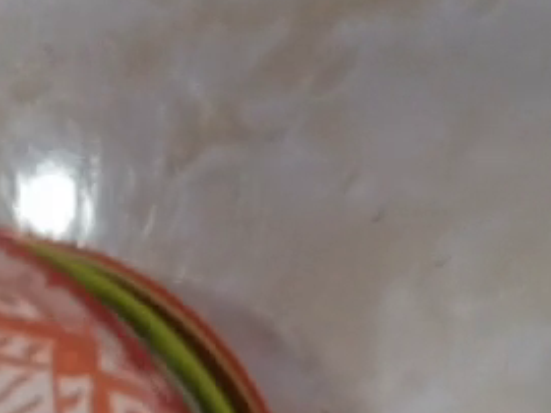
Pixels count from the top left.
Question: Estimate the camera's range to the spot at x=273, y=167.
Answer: 23.5 centimetres

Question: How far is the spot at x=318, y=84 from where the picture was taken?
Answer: 23.6 centimetres

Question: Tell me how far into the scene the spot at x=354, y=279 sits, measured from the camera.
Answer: 23.3 centimetres

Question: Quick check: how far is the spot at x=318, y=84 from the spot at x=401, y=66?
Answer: 2.0 centimetres

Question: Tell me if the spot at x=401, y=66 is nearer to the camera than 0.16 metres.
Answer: No

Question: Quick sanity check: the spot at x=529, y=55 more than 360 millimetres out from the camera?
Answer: No

